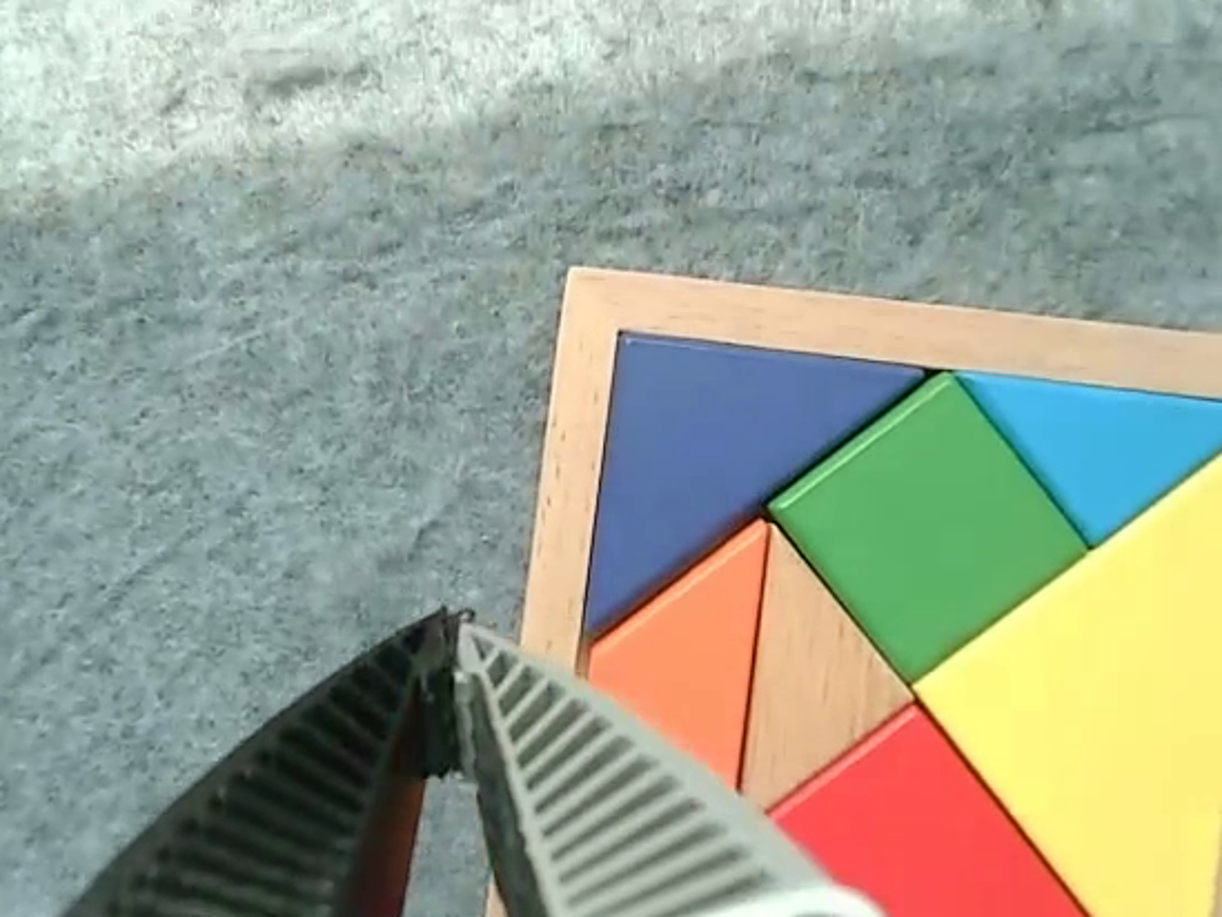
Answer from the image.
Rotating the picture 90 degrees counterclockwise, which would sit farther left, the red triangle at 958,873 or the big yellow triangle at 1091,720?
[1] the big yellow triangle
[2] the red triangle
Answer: [1] the big yellow triangle
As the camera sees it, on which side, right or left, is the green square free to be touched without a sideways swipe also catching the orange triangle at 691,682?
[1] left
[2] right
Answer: [2] right
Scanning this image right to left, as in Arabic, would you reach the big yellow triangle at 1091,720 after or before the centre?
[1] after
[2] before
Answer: [2] before
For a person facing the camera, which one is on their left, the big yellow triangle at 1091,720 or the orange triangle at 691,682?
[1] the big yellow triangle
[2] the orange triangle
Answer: [1] the big yellow triangle
